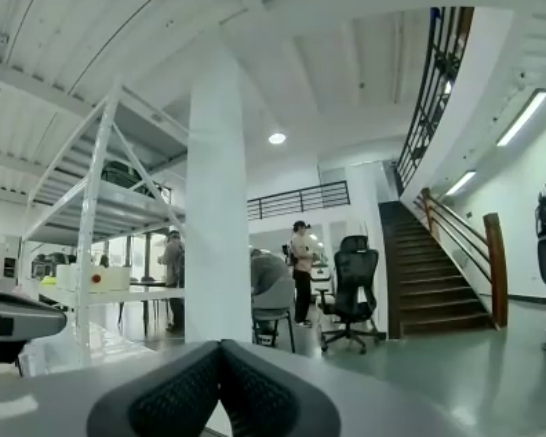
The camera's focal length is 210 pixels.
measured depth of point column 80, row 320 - 41.0 cm
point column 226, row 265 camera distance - 84.9 cm
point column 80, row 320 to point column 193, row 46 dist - 189.4 cm
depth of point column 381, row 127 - 647.5 cm
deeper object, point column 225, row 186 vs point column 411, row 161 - point column 411, row 161
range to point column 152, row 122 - 89.1 cm
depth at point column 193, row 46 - 131.5 cm
